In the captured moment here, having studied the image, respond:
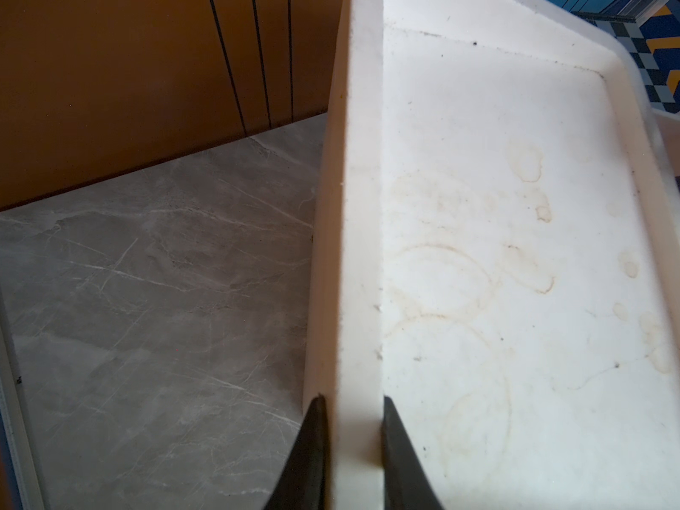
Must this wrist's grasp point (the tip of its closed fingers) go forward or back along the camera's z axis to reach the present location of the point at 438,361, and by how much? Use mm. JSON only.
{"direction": "forward", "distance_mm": 19}

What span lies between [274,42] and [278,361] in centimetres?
34.4

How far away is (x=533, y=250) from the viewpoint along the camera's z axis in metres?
0.13

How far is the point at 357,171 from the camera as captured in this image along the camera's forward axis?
9.6 centimetres

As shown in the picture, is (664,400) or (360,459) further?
(664,400)

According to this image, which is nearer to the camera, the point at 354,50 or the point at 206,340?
the point at 354,50

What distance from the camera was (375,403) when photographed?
0.251ft

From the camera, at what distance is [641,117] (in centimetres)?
16.1

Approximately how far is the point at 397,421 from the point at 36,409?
0.41 m

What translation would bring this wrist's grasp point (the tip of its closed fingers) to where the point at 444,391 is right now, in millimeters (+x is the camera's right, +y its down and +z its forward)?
(36, 1, 16)

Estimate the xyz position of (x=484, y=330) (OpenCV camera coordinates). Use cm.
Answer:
(6.3, 3.1, 12.0)

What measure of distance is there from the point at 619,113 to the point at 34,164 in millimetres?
531

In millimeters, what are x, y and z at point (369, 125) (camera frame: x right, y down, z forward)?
(11, -44, 102)

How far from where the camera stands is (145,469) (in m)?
0.30

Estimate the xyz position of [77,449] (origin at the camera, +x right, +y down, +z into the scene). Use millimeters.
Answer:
(-261, 182, 304)

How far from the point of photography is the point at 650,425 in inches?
4.72

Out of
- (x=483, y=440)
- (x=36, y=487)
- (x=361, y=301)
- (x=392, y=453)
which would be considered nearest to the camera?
(x=392, y=453)

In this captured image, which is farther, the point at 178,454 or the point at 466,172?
the point at 178,454

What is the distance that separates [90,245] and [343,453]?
1.332ft

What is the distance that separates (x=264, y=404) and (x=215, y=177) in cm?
27.2

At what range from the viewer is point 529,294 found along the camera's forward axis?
0.13 m

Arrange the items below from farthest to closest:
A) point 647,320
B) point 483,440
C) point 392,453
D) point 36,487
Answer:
point 36,487
point 647,320
point 483,440
point 392,453

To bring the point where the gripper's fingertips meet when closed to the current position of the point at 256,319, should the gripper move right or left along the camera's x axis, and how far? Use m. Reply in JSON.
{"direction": "left", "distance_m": 0.105}

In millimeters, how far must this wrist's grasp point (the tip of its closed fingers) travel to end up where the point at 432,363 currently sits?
37

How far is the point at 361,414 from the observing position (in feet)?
0.25

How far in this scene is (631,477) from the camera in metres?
0.11

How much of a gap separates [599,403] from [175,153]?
476 mm
